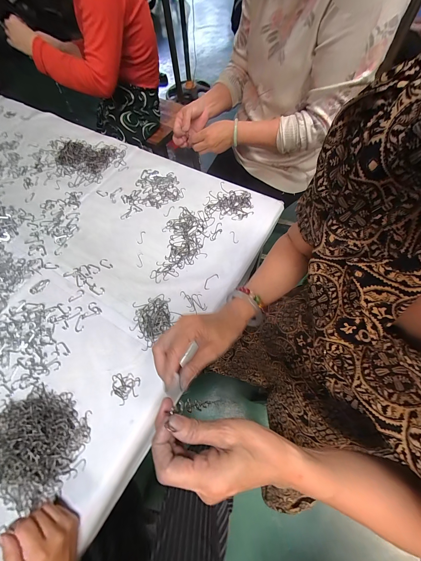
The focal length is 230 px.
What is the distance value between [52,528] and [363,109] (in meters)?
0.591

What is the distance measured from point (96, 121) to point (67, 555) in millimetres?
1355

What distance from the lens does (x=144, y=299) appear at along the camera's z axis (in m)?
0.498

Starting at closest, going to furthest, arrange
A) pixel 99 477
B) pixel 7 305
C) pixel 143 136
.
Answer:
pixel 99 477 < pixel 7 305 < pixel 143 136

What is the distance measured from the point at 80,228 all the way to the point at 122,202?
0.126 metres

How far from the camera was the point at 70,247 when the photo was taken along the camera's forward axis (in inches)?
22.37

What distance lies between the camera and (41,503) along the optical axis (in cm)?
35.4

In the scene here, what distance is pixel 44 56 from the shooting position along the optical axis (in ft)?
2.170

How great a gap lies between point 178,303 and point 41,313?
11.57 inches

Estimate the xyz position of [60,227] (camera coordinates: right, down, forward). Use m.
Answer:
(-0.384, -0.137, 0.593)

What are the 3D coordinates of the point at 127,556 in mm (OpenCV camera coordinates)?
(-259, 859, 722)

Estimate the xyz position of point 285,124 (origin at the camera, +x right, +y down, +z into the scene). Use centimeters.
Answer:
(17.5, -36.5, 54.3)

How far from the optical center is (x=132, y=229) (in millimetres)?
584

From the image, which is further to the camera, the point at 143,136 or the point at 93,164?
the point at 143,136

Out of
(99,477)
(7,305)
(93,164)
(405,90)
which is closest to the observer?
(405,90)

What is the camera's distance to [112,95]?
0.805 metres

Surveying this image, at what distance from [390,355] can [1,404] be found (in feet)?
2.018

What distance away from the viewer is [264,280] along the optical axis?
37.4 cm

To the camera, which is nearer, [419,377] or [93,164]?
[419,377]

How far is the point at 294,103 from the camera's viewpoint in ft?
1.809

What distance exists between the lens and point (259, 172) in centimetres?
72.7

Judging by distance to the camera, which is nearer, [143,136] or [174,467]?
[174,467]

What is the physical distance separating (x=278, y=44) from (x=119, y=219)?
0.535 m
